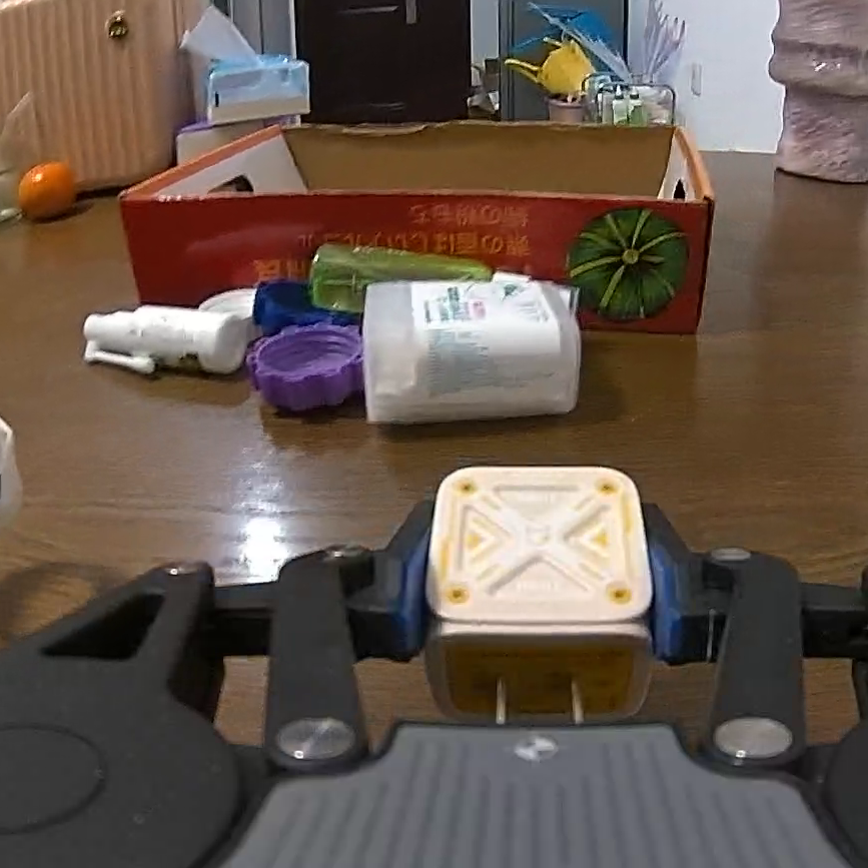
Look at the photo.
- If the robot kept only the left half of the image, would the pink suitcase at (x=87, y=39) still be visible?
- yes
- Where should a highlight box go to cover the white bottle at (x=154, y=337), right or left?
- left
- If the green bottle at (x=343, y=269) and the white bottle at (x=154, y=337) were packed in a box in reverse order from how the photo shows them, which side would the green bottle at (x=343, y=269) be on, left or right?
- left
